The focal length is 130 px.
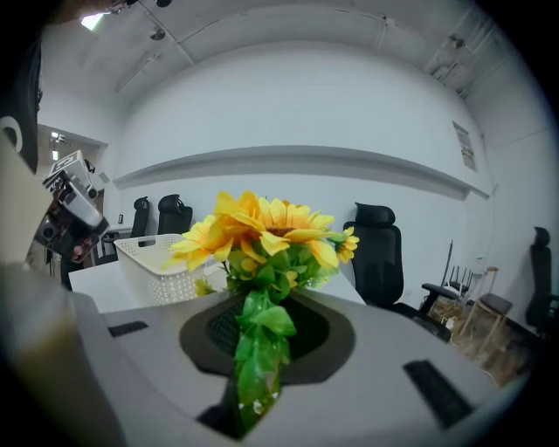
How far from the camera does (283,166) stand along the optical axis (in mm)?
953

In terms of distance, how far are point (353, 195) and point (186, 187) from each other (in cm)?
146.0

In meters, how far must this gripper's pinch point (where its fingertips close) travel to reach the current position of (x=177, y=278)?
0.164

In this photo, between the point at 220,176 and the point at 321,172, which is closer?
the point at 321,172

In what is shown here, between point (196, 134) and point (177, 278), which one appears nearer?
point (177, 278)

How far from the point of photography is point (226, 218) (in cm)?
9.4

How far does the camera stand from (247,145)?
845 mm

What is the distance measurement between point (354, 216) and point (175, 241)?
108.3 cm

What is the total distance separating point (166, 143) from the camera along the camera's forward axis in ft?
3.219

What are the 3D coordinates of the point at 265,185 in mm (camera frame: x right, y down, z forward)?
(-71, -284, 987)

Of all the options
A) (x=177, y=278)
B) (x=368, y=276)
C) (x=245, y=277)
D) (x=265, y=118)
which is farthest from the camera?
(x=265, y=118)

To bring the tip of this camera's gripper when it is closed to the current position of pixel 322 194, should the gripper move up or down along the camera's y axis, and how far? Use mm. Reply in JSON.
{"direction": "up", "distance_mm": 260}

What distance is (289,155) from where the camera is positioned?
0.932 meters

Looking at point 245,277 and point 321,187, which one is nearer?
point 245,277

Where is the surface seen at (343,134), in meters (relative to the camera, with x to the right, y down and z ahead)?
(0.470, -0.601, 0.735)

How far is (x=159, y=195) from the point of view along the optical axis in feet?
3.927

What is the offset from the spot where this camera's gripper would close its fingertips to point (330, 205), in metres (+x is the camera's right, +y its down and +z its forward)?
(0.417, -0.177, 0.808)

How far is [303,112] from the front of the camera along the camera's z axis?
0.770 meters

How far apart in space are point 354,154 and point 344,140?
0.131 m

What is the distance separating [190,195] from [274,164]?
0.828 m

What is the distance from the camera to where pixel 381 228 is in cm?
75.6

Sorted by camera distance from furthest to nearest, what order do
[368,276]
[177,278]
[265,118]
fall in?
1. [265,118]
2. [368,276]
3. [177,278]

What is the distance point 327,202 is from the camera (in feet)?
3.005

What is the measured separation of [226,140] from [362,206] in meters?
1.087

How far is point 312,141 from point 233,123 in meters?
0.615

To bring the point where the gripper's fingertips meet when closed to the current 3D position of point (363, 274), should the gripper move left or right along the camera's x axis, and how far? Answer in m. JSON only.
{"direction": "right", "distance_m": 0.534}

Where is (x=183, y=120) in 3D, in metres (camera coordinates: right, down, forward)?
(-0.875, -0.986, 0.936)
